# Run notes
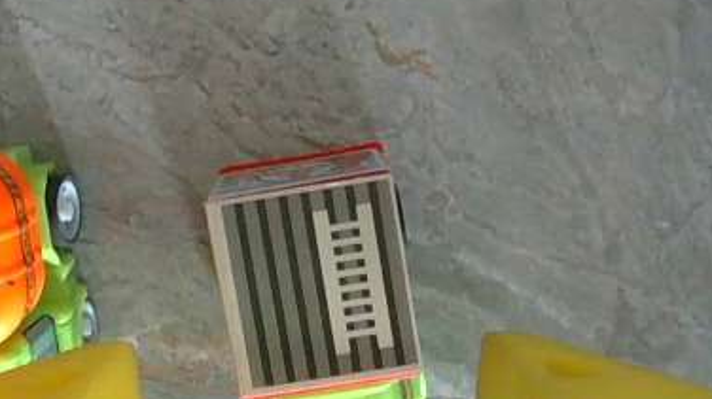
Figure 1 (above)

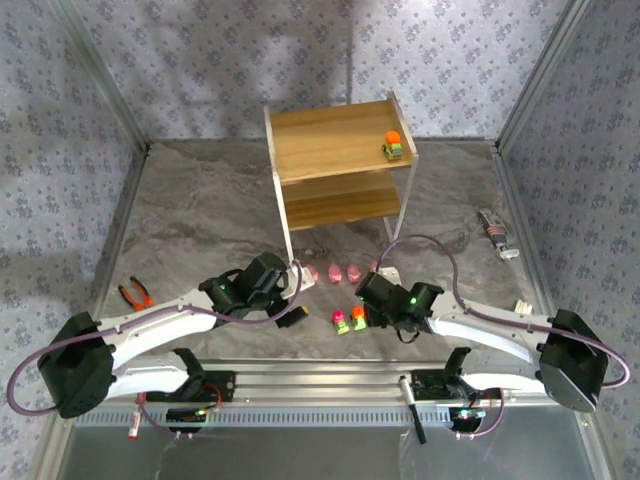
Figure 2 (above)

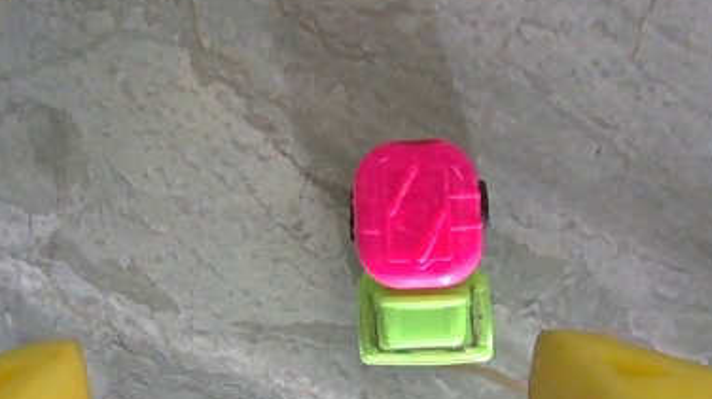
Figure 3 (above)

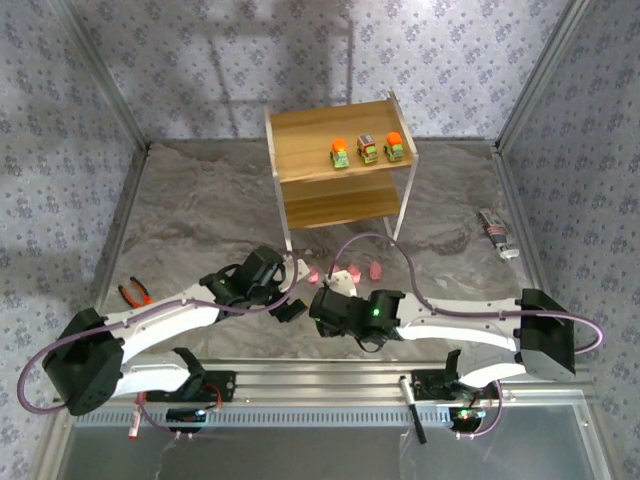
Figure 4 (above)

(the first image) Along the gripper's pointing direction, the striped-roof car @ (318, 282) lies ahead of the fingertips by 1.0cm.
